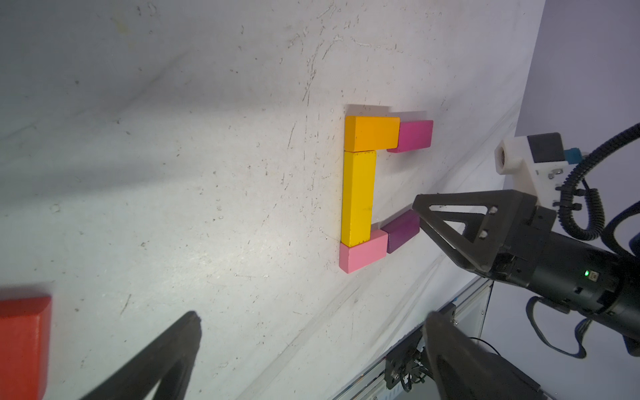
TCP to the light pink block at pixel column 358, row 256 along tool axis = 126 millimetres
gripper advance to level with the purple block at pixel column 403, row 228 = 170 millimetres
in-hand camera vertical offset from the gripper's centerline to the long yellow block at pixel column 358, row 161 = 21 millimetres up
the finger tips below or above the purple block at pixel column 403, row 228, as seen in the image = below
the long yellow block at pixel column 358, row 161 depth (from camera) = 209 millimetres
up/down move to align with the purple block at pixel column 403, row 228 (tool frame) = 70 millimetres down
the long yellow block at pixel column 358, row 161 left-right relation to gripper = right
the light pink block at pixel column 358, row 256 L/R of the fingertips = right
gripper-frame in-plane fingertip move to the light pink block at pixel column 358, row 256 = 47 millimetres right / 73 millimetres down
